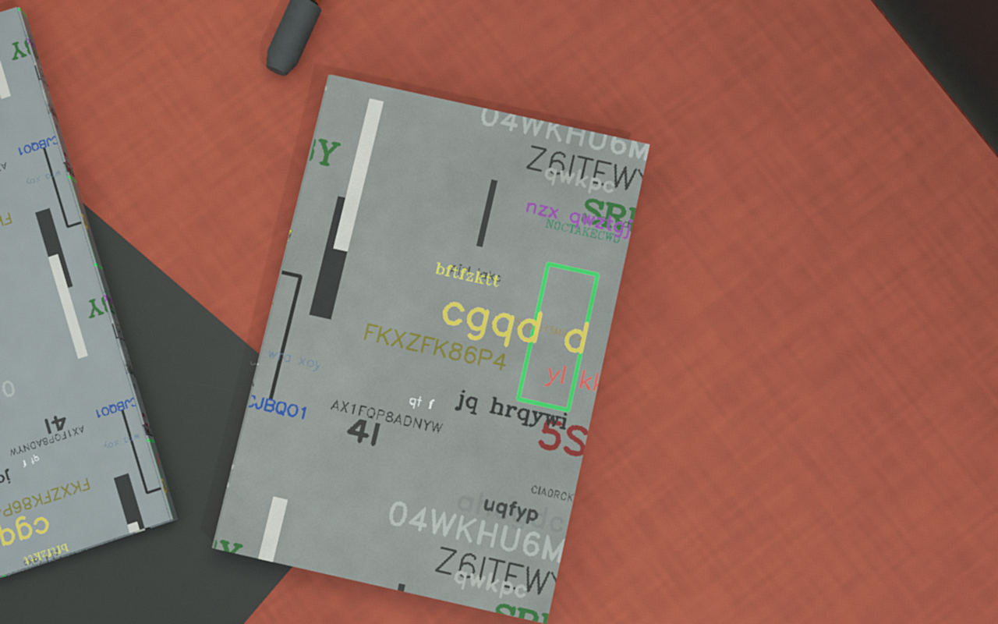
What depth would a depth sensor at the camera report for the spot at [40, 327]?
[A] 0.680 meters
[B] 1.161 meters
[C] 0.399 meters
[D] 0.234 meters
[A] 0.680 meters
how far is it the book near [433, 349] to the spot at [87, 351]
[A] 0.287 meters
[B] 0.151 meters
[B] 0.151 meters
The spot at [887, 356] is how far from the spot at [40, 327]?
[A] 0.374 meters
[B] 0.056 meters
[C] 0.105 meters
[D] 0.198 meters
[A] 0.374 meters
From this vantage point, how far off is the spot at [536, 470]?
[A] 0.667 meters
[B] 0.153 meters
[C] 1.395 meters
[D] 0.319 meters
[A] 0.667 meters
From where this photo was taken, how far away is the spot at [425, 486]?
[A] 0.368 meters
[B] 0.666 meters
[B] 0.666 meters
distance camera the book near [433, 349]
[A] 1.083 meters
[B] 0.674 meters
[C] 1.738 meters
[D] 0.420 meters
[B] 0.674 meters
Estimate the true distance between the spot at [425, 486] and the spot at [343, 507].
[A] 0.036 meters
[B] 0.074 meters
[A] 0.036 meters
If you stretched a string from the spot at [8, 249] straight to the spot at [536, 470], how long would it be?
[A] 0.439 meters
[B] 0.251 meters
[B] 0.251 meters
